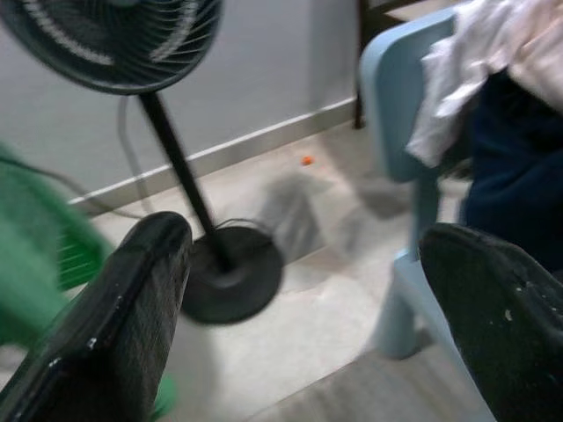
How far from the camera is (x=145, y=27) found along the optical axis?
1.384 ft

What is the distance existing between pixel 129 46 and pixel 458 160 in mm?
417

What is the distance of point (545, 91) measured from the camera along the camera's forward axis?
28.8 centimetres

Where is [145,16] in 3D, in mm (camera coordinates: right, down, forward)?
(-165, -233, 417)

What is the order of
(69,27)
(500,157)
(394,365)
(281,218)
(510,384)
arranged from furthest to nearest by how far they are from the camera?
1. (281,218)
2. (394,365)
3. (69,27)
4. (500,157)
5. (510,384)

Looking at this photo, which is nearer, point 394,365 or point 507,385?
point 507,385

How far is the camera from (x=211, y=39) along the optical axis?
46.3 cm

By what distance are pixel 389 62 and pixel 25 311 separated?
517 millimetres

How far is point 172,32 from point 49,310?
39.6cm

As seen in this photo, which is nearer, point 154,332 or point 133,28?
point 154,332

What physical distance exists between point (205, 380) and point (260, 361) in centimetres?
13.1

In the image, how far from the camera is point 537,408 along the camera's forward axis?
0.06 meters

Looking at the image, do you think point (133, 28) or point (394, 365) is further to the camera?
point (394, 365)

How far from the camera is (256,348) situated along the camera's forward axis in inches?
32.77

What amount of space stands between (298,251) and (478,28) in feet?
2.39

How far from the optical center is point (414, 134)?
41.2 centimetres

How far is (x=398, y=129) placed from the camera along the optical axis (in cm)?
41.3

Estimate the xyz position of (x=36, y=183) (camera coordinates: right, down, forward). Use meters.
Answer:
(-0.402, -0.047, 0.571)

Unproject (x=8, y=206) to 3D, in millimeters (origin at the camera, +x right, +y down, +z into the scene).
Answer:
(-386, -8, 492)

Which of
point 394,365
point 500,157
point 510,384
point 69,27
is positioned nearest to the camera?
point 510,384

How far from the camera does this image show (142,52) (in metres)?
0.43

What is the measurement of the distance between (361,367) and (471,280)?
0.79 meters

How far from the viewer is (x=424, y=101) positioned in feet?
1.27
